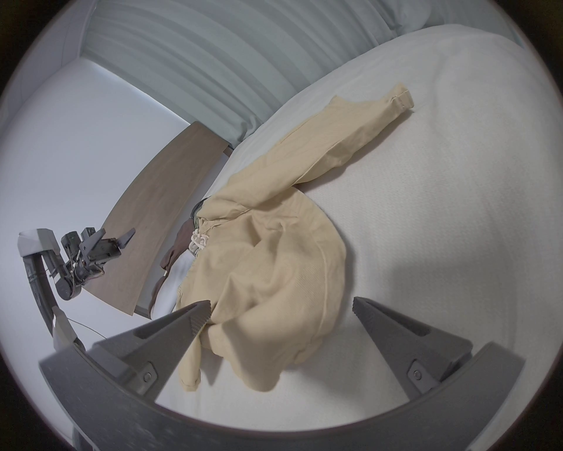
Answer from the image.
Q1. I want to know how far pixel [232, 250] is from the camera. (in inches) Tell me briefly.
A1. 6.3 inches.

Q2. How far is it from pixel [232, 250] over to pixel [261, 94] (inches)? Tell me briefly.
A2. Around 47.7 inches.

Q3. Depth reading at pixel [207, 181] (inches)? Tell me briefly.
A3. Around 42.7 inches.

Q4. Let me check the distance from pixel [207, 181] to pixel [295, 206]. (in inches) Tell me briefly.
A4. Roughly 45.2 inches.

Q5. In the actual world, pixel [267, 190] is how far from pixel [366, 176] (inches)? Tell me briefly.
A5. That's roughly 4.0 inches.

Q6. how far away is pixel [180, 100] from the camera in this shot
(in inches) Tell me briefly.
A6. Roughly 34.5 inches.

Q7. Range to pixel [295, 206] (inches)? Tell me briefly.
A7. Estimated at 5.9 inches.

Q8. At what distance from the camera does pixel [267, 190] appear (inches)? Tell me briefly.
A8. Pixel [267, 190] sits about 6.5 inches away.

